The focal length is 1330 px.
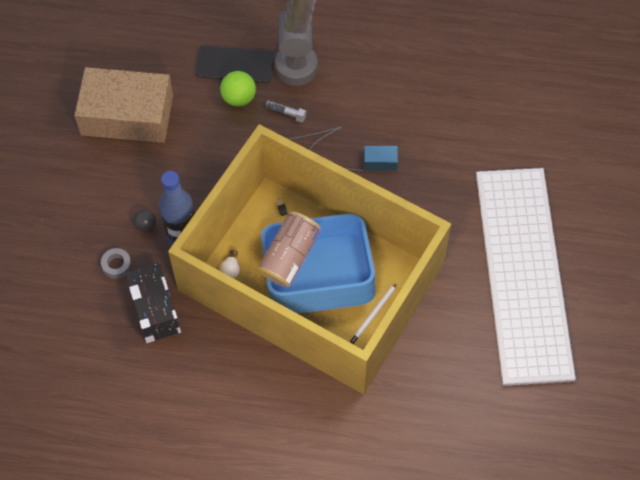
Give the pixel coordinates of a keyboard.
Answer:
(524, 278)

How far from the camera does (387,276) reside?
2.489 m

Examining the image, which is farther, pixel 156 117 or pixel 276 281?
pixel 156 117

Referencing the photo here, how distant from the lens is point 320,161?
2.406 m

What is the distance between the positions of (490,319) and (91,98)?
2.870ft

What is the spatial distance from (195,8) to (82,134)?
370 mm

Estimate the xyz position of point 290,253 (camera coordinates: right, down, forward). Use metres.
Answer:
(-0.052, 0.024, 2.333)

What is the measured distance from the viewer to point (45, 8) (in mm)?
2763

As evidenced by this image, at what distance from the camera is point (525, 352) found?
241.0 cm

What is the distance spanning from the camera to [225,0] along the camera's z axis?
109.04 inches

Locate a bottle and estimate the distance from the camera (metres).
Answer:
(174,207), 2.376 metres

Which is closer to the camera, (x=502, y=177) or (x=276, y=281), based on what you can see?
(x=276, y=281)

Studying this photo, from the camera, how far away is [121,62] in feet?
8.871

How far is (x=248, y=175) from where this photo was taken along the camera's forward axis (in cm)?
248.3

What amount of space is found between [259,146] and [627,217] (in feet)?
2.350

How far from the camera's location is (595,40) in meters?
2.721

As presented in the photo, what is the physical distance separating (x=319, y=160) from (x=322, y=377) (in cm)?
39.2

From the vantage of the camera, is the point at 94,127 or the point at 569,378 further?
the point at 94,127

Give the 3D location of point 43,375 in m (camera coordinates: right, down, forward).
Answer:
(-0.501, 0.245, 2.410)
